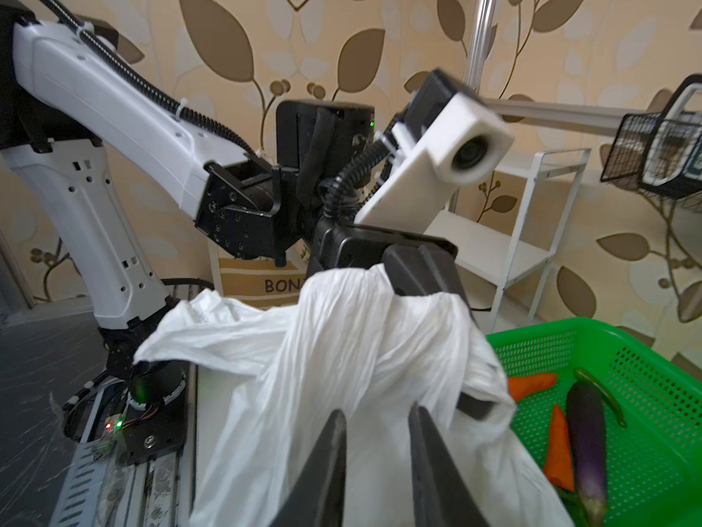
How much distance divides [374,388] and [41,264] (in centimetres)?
79.2

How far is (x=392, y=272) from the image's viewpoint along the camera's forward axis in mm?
151

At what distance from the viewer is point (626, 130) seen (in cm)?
35.6

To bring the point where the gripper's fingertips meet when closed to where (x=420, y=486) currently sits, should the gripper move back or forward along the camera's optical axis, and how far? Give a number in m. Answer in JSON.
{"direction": "back", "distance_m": 0.033}

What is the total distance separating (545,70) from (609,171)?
353mm

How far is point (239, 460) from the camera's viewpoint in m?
0.091

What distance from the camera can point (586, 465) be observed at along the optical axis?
353mm

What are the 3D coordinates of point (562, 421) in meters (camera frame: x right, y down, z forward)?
(0.312, 0.218, 0.411)

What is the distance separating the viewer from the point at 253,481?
90 mm

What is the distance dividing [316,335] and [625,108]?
0.694m

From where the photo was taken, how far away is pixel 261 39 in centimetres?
58.6

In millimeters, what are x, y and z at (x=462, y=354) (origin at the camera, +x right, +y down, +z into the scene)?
(45, 34, 114)

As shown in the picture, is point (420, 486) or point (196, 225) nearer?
point (420, 486)

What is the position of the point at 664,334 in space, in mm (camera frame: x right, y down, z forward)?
(559, 120, 474)

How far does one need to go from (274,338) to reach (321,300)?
23 millimetres

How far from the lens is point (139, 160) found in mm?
262

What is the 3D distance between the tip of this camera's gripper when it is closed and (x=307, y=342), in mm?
33

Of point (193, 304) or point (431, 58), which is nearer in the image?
point (193, 304)

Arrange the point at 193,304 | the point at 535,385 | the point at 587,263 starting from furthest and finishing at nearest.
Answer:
1. the point at 587,263
2. the point at 535,385
3. the point at 193,304

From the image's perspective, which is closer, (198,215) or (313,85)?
(198,215)

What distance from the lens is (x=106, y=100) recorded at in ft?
0.821

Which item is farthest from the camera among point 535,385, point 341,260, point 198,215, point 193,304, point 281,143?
point 535,385

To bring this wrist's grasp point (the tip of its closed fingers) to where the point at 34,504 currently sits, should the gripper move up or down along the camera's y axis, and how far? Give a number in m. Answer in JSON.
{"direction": "down", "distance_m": 0.195}

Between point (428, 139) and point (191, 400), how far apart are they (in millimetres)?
497

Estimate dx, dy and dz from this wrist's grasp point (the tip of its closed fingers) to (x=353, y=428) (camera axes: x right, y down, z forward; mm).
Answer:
(-7, 6, 10)

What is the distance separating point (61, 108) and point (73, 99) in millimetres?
17

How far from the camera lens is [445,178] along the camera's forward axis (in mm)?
141
